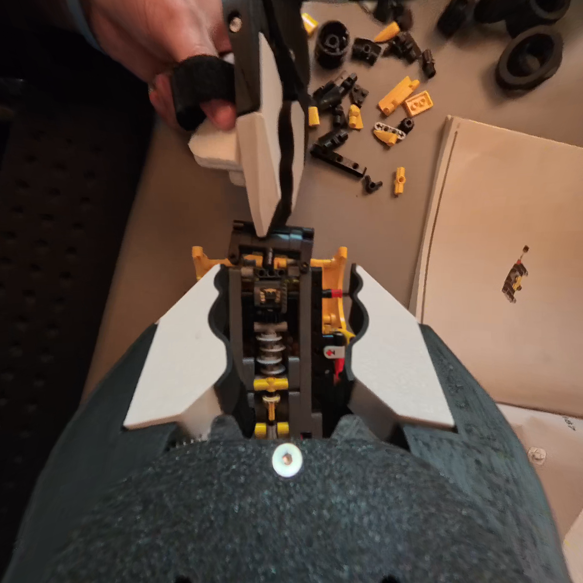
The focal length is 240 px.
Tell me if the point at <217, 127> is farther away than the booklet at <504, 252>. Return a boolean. false
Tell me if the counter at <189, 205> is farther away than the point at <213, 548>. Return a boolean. true
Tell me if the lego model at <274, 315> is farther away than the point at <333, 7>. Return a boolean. false
